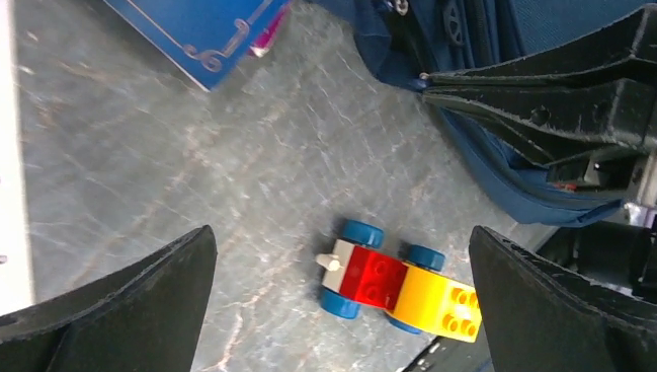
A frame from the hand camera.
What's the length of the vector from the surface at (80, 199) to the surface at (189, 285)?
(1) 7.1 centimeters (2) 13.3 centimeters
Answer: (2) 13.3 centimeters
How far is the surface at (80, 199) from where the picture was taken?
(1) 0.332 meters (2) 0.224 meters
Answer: (2) 0.224 meters
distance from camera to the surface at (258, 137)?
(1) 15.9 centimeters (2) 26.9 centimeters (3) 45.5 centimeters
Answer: (2) 26.9 centimeters
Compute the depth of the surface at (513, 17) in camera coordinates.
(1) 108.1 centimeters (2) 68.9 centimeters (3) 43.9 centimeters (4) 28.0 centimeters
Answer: (4) 28.0 centimeters
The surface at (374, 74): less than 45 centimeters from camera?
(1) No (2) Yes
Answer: (2) Yes
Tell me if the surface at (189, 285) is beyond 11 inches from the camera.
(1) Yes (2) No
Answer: (2) No
